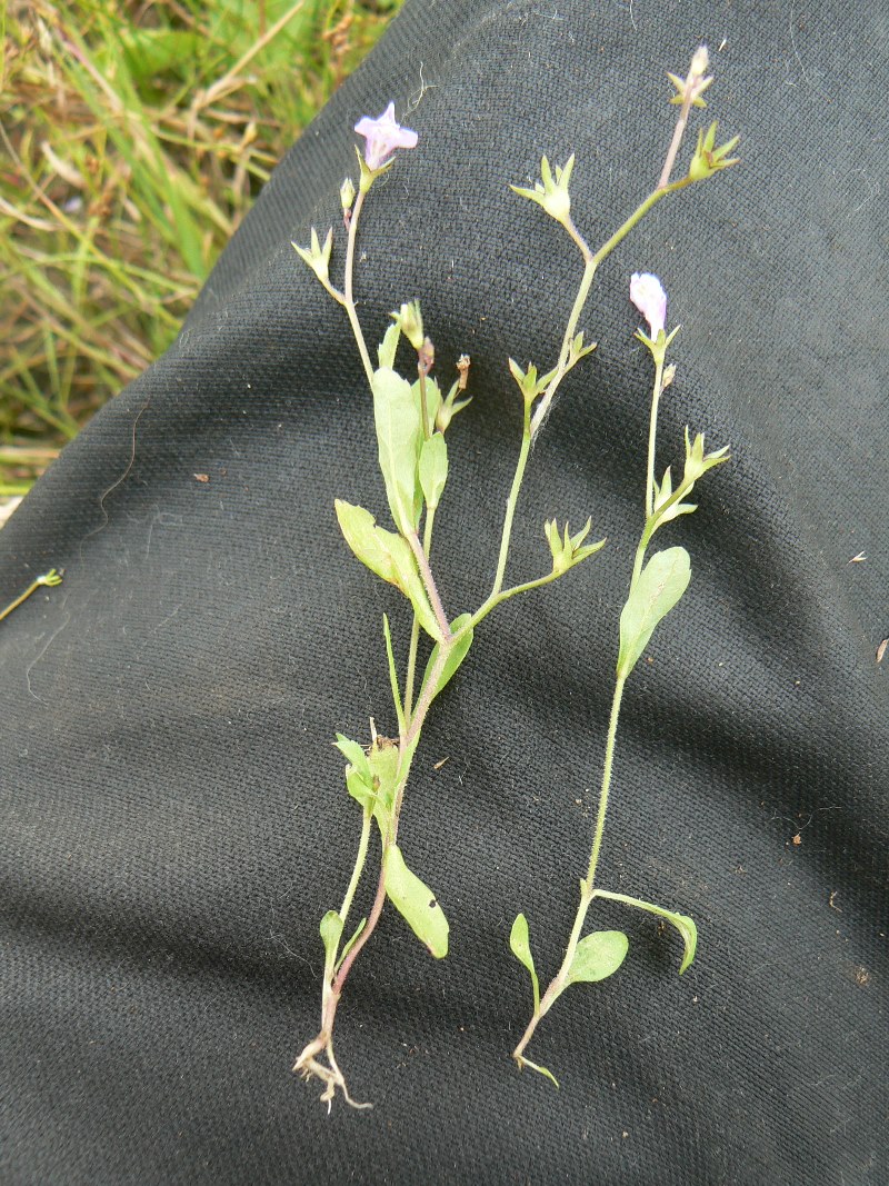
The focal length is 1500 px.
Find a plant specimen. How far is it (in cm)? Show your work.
Pixel: (415, 580)
Endpoints: (351, 1099), (543, 160)
Span in pixels = √((543 − 351)² + (1099 − 160)²) = 958 px
True span ≈ 18.3 cm
Distance from the camera = focal length × true span / span in pixels = 1500 × 18.3 / 958 = 28.7 cm
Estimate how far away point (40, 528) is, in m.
0.357
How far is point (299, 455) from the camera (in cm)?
33.3
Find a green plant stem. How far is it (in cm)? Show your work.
Pixel: (607, 766)
Endpoints: (521, 1065), (659, 364)
Span in pixels = √((659 − 521)² + (1065 − 364)²) = 714 px
True span ≈ 14.0 cm
Distance from the camera = focal length × true span / span in pixels = 1500 × 14.0 / 714 = 29.4 cm
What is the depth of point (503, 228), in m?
0.312
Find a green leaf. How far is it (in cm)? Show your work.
Pixel: (397, 444)
Endpoints: (389, 368), (407, 534)
Span in pixels = √((407 − 389)² + (534 − 368)²) = 167 px
True span ≈ 3.2 cm
Distance from the camera = focal length × true span / span in pixels = 1500 × 3.2 / 167 = 28.7 cm
